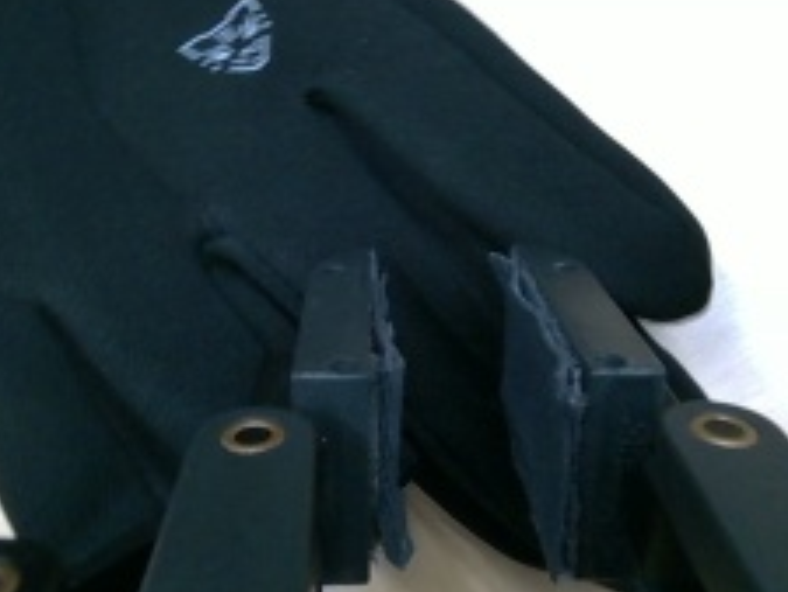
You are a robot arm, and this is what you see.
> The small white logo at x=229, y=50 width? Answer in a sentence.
Edge to edge, the small white logo at x=229, y=50 spans 0.015 m.
